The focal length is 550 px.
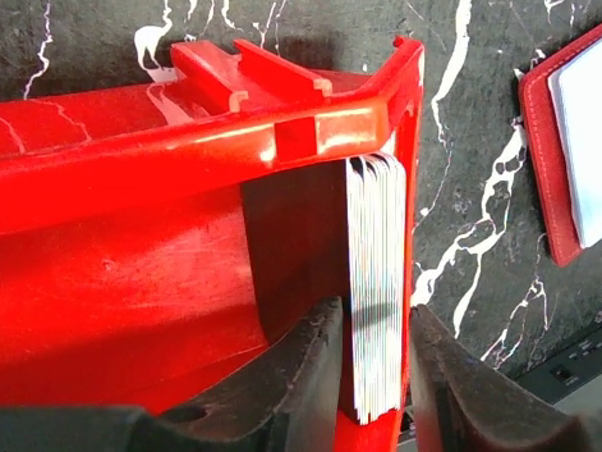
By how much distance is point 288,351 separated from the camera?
10.4cm

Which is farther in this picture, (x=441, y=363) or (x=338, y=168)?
(x=338, y=168)

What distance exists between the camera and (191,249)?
0.177 meters

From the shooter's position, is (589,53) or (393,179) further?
(589,53)

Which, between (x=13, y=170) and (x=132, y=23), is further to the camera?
(x=132, y=23)

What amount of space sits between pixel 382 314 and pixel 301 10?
90 millimetres

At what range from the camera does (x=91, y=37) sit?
14.8 cm

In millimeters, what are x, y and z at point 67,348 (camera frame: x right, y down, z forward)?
(-69, 37, 175)

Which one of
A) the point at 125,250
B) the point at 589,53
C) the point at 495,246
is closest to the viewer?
the point at 125,250

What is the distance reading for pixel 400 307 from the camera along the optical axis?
0.151 meters

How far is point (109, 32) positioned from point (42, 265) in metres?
0.065

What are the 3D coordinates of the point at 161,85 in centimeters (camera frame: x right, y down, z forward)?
(-3.5, -3.6, 15.1)

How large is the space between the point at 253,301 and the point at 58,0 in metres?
0.103

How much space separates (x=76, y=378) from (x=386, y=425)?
0.318 feet

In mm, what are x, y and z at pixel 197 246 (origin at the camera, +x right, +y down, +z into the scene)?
(-31, 6, 178)

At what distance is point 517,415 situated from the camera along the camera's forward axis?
0.069 meters

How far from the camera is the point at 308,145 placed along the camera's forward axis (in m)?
0.102

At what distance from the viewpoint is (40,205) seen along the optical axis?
8.5 cm

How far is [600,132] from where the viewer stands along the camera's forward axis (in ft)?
0.722

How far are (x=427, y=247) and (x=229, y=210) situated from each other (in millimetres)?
88

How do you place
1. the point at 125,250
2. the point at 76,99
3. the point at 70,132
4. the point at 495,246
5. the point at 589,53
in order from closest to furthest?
the point at 70,132, the point at 76,99, the point at 125,250, the point at 589,53, the point at 495,246

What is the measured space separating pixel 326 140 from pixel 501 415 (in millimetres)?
57

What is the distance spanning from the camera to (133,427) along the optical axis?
0.124ft
